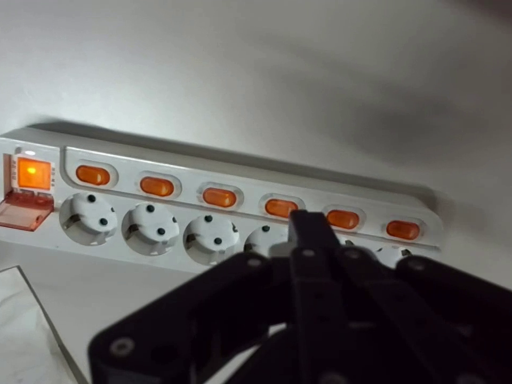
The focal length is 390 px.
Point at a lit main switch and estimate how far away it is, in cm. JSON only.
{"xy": [33, 174], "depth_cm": 25.9}
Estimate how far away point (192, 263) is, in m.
0.28
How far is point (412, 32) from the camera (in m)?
0.26
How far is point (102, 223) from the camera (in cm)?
28.5
